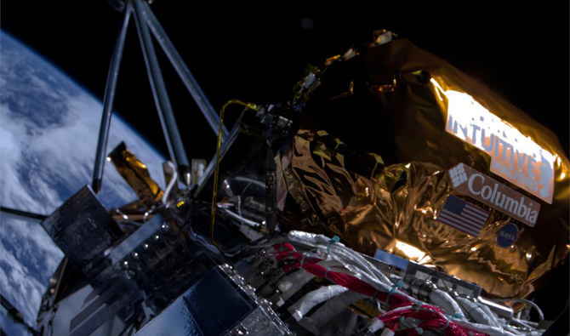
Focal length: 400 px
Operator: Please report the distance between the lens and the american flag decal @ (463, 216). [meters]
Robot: Approx. 1.55 m
